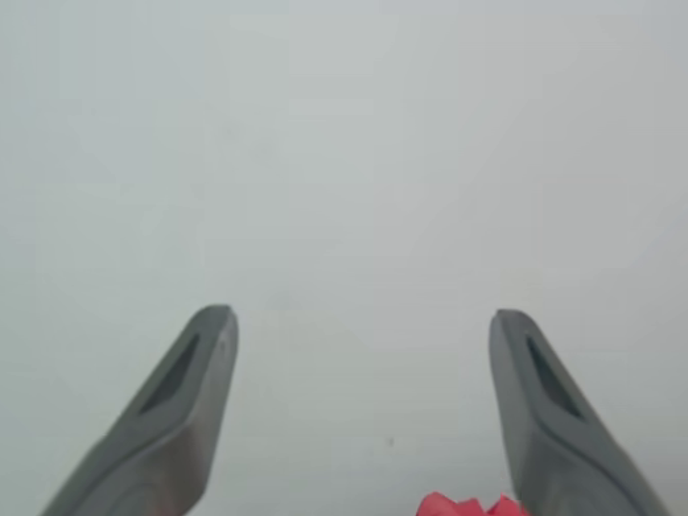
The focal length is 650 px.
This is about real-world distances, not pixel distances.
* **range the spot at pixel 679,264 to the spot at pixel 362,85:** 368mm.
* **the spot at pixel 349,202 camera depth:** 636mm.
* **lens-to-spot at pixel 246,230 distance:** 647mm.
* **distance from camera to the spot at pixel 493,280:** 661mm.
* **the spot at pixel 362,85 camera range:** 598mm.
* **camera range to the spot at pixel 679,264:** 649mm.
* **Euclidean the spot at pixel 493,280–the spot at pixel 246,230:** 254mm.
